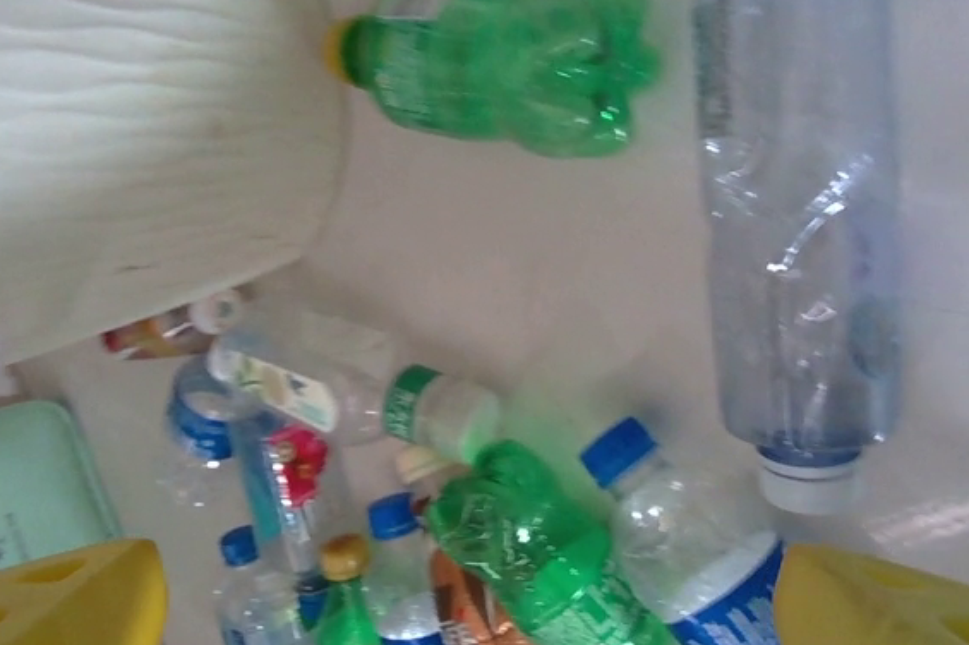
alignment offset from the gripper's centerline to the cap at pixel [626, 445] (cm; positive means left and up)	(-6, -9)
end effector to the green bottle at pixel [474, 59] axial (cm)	19
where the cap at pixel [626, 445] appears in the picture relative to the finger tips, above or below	above
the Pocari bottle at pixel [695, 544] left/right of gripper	right
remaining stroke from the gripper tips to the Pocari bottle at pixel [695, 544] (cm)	12
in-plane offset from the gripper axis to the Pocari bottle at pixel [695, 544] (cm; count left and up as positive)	(-9, -11)
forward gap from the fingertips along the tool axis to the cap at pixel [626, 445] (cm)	16
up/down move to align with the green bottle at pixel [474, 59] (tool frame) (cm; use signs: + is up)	5
